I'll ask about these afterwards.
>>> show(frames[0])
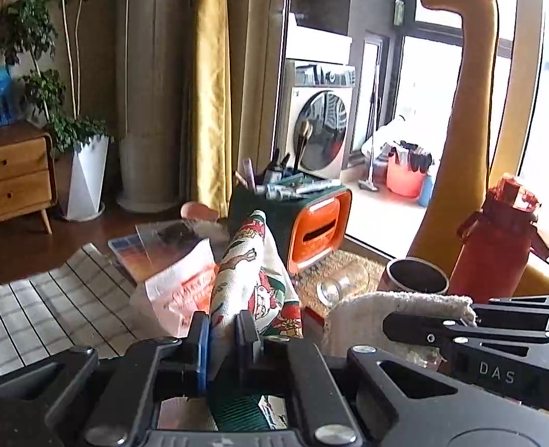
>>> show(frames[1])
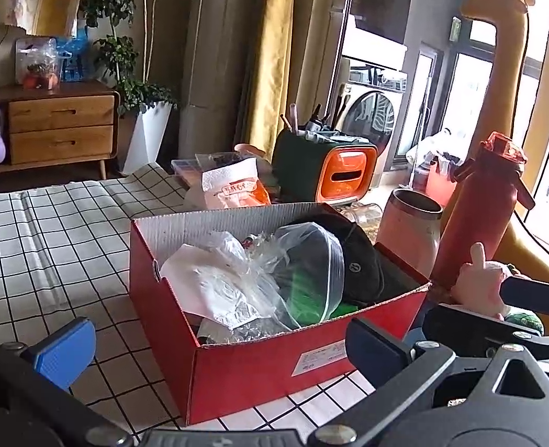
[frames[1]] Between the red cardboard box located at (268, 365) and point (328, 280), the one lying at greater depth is point (328, 280).
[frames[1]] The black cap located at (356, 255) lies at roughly 0.430 m from the camera.
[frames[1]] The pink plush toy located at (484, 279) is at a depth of 0.532 m.
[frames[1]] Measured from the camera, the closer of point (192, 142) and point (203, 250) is point (203, 250).
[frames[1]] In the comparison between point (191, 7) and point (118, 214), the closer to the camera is point (118, 214).
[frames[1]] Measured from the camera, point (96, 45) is 1.703 m away.
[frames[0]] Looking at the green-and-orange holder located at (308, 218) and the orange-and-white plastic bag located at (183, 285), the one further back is the green-and-orange holder.
